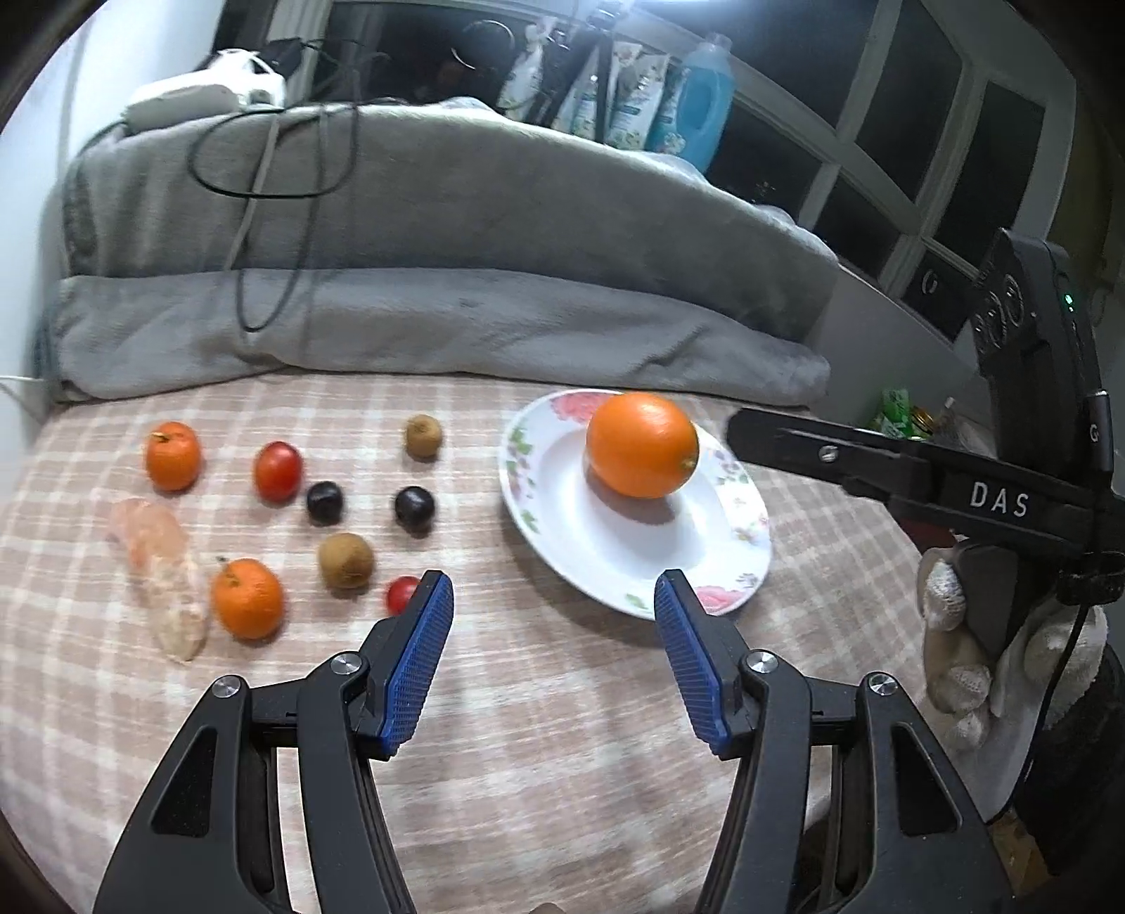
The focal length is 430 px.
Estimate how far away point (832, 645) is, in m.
0.234
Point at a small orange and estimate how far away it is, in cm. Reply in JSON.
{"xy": [642, 442], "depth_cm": 23.1}
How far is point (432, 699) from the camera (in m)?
0.163
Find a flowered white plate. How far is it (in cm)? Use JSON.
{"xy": [611, 544], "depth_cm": 24.7}
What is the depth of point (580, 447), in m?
0.290
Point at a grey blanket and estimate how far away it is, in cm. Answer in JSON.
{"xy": [611, 335], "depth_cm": 36.6}
